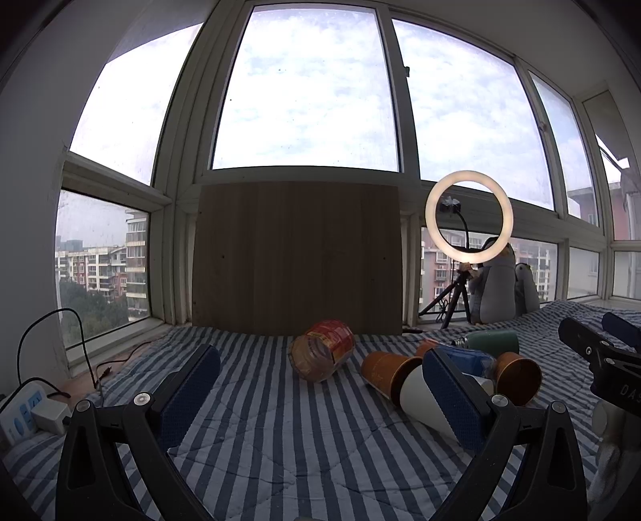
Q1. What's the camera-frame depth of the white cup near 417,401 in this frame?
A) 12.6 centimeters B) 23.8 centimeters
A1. B

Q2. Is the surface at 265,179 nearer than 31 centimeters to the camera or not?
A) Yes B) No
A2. B

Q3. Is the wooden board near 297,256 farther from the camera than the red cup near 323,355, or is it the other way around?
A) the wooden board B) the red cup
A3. A

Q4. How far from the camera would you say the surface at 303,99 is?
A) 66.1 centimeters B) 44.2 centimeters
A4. A

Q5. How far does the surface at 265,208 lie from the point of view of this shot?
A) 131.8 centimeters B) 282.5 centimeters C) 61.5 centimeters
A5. C

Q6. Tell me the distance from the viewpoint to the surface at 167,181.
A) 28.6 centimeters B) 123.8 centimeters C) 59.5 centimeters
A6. C

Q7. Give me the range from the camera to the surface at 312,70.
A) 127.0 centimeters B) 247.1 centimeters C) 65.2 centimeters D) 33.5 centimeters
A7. C

